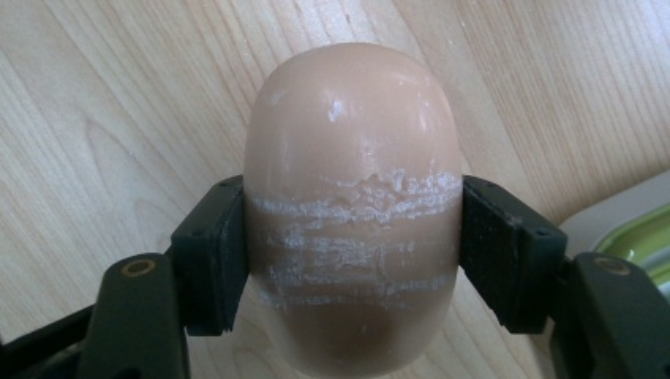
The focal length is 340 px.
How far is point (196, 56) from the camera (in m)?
0.116
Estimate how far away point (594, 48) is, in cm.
12.8
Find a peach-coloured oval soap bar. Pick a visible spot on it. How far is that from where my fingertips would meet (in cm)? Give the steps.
Where the fingertips would meet: pixel (361, 209), depth ≈ 11.2 cm
Peach-coloured oval soap bar: pixel (353, 160), depth ≈ 7.4 cm
Ahead = object depth − fingertip depth = 7.4 − 11.2 = -3.8 cm
Right of the fingertips ≈ -0.5 cm
Down from the fingertips ≈ -1.3 cm
Total distance = √(ahead² + right² + down²) = √((-3.8)² + (-0.5)² + (-1.3)²) = 4.0 cm
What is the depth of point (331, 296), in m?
0.078
